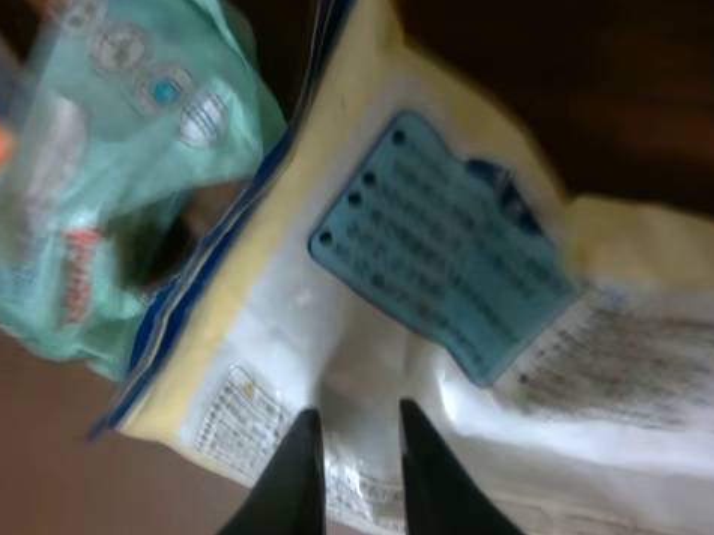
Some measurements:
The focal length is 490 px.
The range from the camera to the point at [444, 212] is 12.0 centimetres.
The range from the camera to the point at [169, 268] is 16.2 centimetres.
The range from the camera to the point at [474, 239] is 12.2 centimetres.
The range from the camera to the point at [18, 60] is 14.6 centimetres.
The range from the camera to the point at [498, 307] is 12.7 centimetres.
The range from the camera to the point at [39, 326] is 13.6 centimetres.
